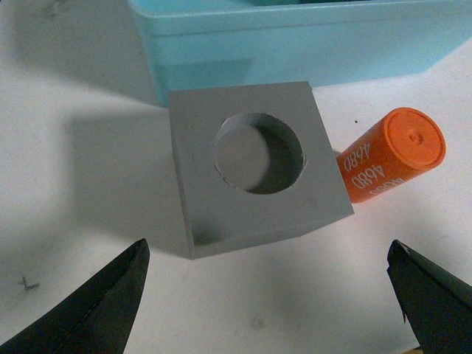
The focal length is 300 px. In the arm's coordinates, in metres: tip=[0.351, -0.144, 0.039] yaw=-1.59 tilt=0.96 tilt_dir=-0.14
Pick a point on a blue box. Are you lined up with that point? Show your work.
Blue box: pixel (203, 43)
Going straight down, the gripper lands at: (213, 279)
Error right in the image ≈ -0.025 m
Error up in the image ≈ 0.132 m
Image right, in the arm's axes = (cos(yaw), sin(yaw)) = (cos(-1.59), sin(-1.59)) = (-0.019, -1.000)
Image up, in the arm's axes = (-sin(yaw), cos(yaw)) = (1.000, -0.019)
Move = error right × image right + error up × image up = -0.025 × (-0.019, -1.000) + 0.132 × (1.000, -0.019) = (0.132, 0.022) m
Goal = tip + move = (0.351, -0.144) + (0.132, 0.022) = (0.483, -0.122) m
Distance to move = √(0.132² + 0.022²) = 0.134 m
Lined up (within 0.02 m)? 0.134 ≥ 0.02, so no
